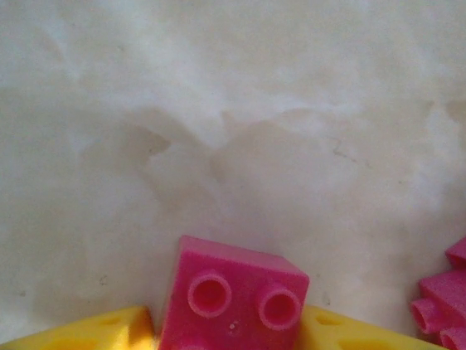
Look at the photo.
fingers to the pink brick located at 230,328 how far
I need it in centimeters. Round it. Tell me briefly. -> The gap is 2 cm.
